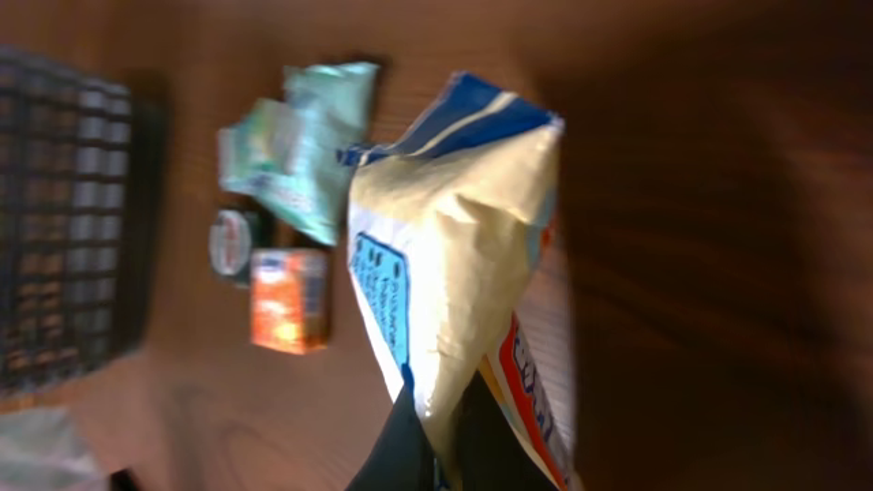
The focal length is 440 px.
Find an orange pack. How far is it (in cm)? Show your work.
Position in the image: (289, 270)
Edges: (289, 250), (289, 352)
Size in the image = 352 - 250 = 102 px
Real size ≈ 7.2 cm
Distance = focal length · real size / size in the image = 440 · 7.2 / 102 = 31.1 cm
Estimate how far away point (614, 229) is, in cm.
20.2
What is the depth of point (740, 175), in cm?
17.3
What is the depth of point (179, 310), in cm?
49.0
